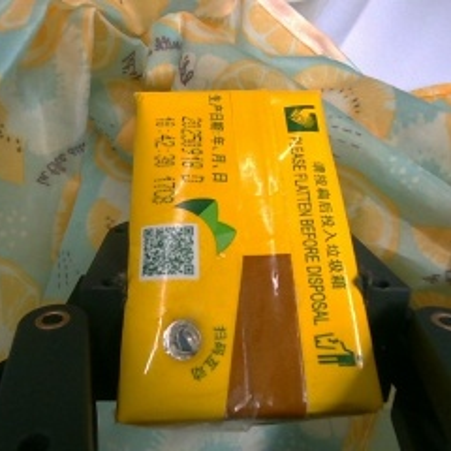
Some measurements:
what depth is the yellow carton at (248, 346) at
Looks like 6.9 cm.
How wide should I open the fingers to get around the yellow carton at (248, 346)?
Around 4.2 cm, I'd say.
